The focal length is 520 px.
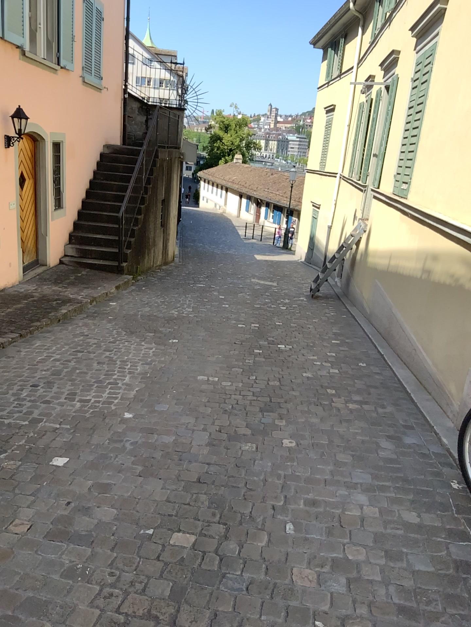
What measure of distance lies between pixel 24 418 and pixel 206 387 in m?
1.36

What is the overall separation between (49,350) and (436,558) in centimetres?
368

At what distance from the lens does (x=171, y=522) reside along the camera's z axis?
2.38 metres

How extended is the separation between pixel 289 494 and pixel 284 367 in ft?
6.98

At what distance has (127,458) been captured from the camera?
9.55ft

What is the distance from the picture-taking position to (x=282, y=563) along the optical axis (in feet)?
7.07

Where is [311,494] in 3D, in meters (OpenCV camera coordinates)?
(0.38, 0.93, 2.65)

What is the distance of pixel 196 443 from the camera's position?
124 inches

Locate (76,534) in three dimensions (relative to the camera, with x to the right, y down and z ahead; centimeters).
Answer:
(-69, 96, 225)

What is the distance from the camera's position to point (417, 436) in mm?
3408

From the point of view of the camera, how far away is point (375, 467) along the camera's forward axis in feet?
9.69

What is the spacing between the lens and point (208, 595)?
6.42 feet

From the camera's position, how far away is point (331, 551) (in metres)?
2.24

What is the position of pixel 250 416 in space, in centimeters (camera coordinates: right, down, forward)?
(9, 72, 358)

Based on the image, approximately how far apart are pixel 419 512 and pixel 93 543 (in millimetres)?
1539

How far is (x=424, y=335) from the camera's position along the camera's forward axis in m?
4.43

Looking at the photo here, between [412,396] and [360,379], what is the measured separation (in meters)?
0.52

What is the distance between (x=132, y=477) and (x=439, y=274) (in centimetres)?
318
